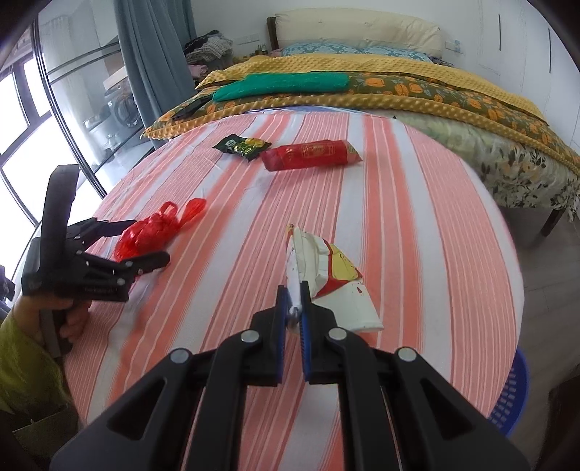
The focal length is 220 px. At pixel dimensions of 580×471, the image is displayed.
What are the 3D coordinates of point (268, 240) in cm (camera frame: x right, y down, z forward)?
(-2.0, 0.2, 21.3)

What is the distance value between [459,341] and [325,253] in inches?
5.28

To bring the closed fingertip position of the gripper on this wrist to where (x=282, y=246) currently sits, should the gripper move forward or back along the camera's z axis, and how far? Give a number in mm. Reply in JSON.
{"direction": "forward", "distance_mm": 77}

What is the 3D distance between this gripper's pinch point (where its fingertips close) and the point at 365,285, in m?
0.073

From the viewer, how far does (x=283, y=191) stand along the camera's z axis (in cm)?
25.7

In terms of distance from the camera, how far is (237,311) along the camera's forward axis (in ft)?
0.559

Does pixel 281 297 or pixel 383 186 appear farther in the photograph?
pixel 383 186

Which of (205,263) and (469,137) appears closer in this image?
(205,263)

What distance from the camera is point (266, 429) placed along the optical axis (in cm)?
11.0

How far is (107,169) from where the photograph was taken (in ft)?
6.295

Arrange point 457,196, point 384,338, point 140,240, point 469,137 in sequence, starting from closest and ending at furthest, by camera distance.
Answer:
point 384,338 → point 140,240 → point 457,196 → point 469,137

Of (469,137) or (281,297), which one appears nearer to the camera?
(281,297)

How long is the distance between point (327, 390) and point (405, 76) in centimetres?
97.5

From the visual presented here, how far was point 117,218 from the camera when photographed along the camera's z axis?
28.2 cm

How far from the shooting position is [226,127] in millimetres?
419

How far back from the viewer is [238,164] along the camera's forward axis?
31.0 centimetres

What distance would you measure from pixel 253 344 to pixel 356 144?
0.320m

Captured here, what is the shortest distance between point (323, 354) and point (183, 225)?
22.8 cm

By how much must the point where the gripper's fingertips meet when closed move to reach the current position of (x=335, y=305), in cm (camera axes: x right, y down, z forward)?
(2.7, 0.5, 0.2)

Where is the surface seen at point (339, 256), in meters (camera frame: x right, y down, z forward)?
(0.035, 0.012, 0.153)

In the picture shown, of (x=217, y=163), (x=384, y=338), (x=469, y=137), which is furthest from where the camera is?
(x=469, y=137)

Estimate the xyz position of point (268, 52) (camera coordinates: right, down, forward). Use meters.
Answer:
(-0.222, -1.946, 1.711)

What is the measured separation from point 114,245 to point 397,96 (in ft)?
2.111

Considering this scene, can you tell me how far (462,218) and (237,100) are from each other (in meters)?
0.536

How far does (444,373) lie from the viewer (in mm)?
112

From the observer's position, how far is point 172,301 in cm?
18.1

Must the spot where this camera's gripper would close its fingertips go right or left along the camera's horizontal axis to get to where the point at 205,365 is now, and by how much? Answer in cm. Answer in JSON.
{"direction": "left", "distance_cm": 3.1}
